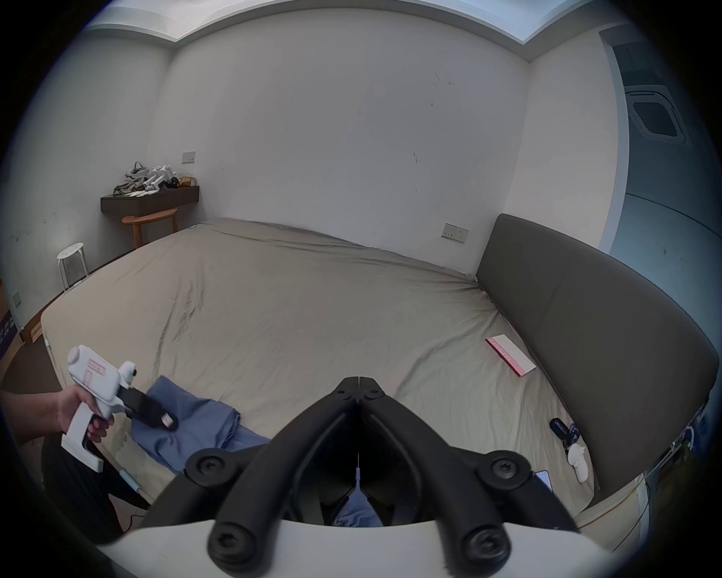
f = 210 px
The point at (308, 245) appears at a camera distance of one thousand one hundred ninety-seven millimetres.
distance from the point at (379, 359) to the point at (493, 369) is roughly three hundred ninety-seven millimetres
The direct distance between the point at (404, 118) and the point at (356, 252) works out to nine hundred seventeen millimetres.
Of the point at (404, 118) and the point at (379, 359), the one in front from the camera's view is the point at (379, 359).
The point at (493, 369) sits five hundred ninety millimetres from the camera.
